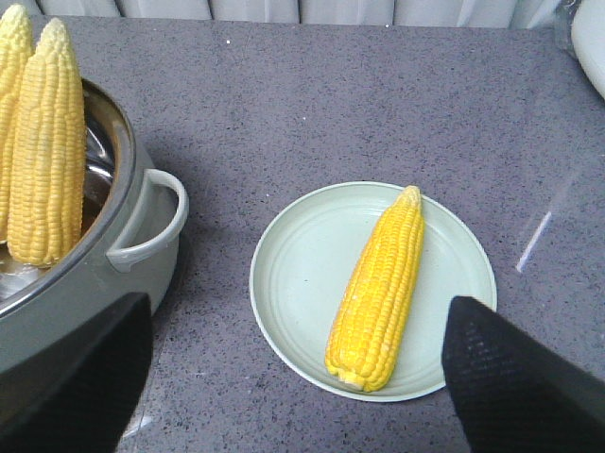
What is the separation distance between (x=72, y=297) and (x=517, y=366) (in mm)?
263

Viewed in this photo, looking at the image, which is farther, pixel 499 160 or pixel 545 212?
pixel 499 160

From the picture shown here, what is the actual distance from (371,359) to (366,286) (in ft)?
0.177

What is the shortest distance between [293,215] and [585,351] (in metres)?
0.256

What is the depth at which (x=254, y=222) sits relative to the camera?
448mm

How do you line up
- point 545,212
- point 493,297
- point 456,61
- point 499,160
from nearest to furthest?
point 493,297
point 545,212
point 499,160
point 456,61

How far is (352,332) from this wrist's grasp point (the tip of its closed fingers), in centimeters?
22.1

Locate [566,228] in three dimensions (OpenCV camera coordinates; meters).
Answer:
(0.237, 0.017, 0.437)

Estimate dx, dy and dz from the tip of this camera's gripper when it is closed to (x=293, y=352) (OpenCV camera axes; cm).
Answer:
(-1.0, 7.7, 23.3)

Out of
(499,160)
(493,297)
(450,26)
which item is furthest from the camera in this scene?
(450,26)

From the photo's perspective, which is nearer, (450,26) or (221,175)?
(221,175)

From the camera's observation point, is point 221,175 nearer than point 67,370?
No

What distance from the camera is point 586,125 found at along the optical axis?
518mm

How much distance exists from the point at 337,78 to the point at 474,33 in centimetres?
20.1

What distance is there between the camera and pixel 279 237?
41.5 cm

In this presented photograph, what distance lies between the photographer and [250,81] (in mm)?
577

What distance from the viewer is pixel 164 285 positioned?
1.197ft

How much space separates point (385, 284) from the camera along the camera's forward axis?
1.150 feet

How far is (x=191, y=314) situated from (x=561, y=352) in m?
0.294

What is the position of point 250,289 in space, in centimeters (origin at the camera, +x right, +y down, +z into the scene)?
(-4.7, 6.5, 38.8)

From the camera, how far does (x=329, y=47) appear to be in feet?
2.020

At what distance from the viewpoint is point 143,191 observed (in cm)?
31.3

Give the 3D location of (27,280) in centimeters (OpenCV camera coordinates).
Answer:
(-22.0, 5.6, 37.2)

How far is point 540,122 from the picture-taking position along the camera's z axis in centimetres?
52.2

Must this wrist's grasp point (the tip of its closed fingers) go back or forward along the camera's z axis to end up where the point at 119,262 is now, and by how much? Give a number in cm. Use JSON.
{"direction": "forward", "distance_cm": 17.1}

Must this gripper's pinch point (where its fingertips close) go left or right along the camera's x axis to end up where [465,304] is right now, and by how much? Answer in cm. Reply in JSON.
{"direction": "right", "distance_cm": 3.8}

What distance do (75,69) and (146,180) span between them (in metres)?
0.106
